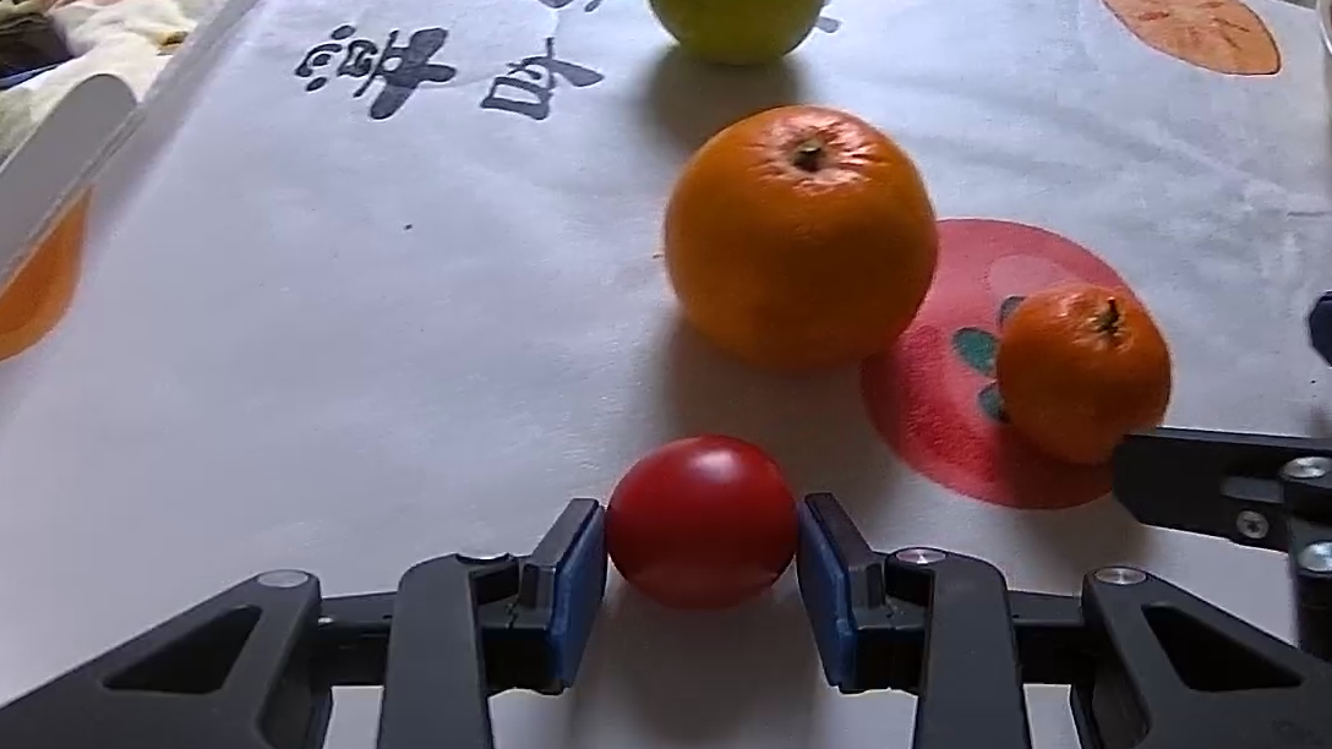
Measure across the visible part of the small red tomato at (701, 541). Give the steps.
Actual size ≈ 2.8 cm
Endpoints: (701, 437), (701, 610)
Apparent size = 610 - 437 = 173 px
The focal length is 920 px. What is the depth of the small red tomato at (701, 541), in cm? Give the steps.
Depth = focal length · actual size / apparent size = 920 · 2.8 / 173 = 14.9 cm
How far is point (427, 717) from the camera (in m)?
0.07
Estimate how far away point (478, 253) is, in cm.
21.3
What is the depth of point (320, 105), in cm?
24.8
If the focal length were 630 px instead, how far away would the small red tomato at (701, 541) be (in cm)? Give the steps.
Depth = focal length · actual size / apparent size = 630 · 2.8 / 173 = 10.2 cm
